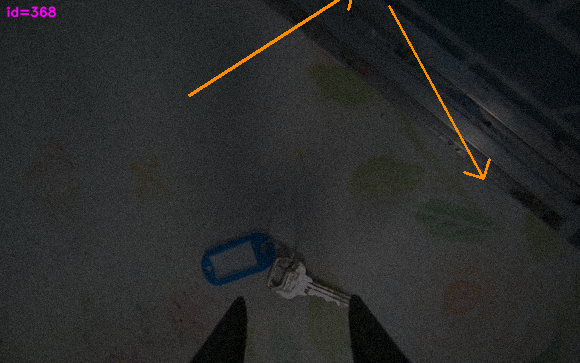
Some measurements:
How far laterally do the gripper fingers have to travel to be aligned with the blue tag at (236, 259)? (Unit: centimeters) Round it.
left: 4
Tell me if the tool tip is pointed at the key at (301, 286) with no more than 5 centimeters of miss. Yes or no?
Yes
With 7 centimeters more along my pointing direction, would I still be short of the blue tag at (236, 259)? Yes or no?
No
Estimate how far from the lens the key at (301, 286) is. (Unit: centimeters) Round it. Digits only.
13
